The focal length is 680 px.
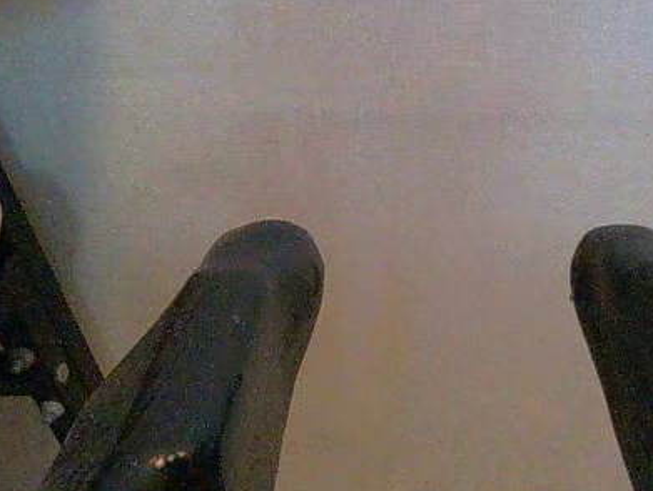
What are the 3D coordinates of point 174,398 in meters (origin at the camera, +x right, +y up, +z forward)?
(-0.013, -0.014, 0.064)

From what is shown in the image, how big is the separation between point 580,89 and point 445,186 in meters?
0.083

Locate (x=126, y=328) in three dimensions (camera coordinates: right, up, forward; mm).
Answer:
(-132, -54, 473)

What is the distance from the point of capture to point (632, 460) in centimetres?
8.6

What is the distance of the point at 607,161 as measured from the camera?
324mm

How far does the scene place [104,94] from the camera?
0.330 m

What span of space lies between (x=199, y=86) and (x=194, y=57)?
1.5cm

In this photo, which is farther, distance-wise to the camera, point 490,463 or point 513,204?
point 490,463

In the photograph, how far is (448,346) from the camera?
0.435 m

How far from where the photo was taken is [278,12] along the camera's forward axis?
28.7 cm

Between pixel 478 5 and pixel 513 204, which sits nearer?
pixel 478 5

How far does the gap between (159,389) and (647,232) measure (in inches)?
2.71

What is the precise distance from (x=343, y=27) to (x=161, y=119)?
0.342 ft

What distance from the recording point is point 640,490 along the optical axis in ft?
0.270

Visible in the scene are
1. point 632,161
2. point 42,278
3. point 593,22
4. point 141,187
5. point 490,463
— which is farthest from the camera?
point 490,463

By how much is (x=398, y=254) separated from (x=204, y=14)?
166 millimetres

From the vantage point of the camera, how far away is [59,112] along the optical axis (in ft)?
1.120

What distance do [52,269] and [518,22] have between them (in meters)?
0.310

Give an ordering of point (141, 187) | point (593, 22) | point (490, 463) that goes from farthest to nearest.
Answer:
point (490, 463) → point (141, 187) → point (593, 22)

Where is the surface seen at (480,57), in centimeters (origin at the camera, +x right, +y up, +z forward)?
(6.8, 8.3, 29.2)

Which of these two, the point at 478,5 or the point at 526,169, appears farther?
the point at 526,169

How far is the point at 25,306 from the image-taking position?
43.2 cm

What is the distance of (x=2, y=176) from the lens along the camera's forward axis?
37.3 cm
